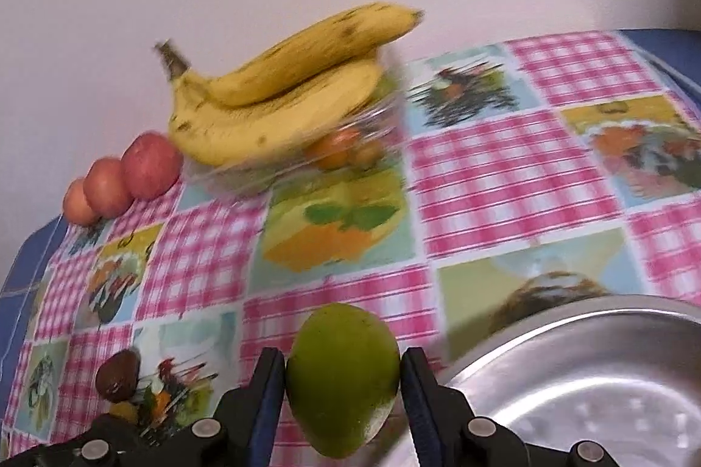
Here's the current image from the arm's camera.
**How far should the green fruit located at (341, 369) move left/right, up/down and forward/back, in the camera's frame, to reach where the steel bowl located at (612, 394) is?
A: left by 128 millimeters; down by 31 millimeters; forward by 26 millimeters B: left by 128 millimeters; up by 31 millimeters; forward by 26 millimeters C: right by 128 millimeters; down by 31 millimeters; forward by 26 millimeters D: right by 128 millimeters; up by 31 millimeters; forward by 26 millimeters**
C

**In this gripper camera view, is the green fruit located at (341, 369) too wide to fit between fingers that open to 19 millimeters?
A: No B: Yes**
B

